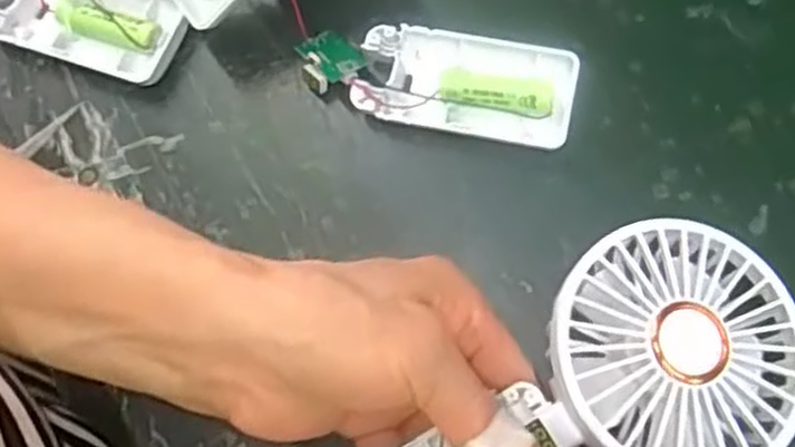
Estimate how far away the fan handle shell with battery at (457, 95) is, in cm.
35.6
